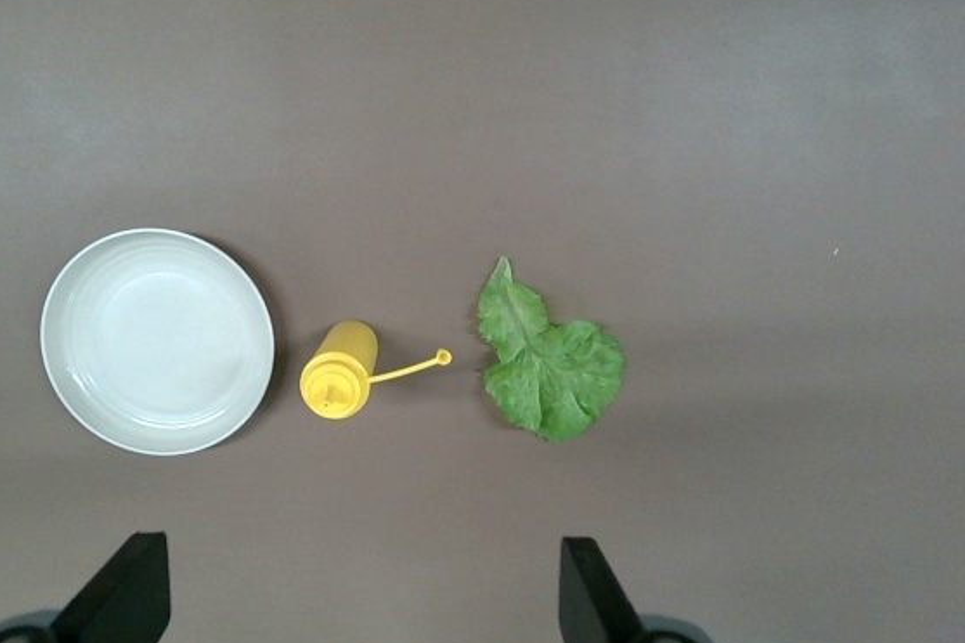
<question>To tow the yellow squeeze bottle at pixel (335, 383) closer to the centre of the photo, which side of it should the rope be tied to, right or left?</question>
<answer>Right</answer>
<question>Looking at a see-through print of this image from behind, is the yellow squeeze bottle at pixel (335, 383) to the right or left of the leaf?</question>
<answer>Right</answer>
